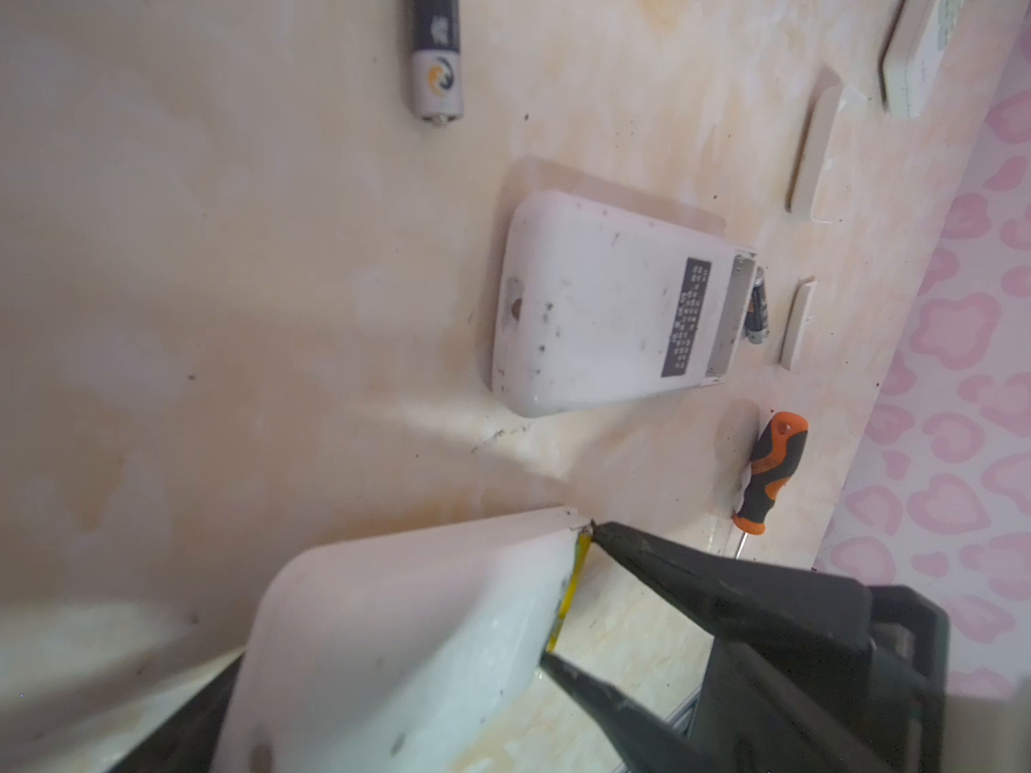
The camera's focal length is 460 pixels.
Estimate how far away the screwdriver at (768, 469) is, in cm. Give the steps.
Real size: about 8.0 cm
Edges: (739, 528), (796, 414)
Apparent size = sqrt((796 - 739)^2 + (528 - 414)^2) = 127 px
Distance = focal length * real size / apparent size = 460 * 8.0 / 127 = 29.0 cm
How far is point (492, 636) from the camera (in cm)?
11.3
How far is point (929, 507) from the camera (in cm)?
60.2
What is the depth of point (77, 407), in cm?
7.2
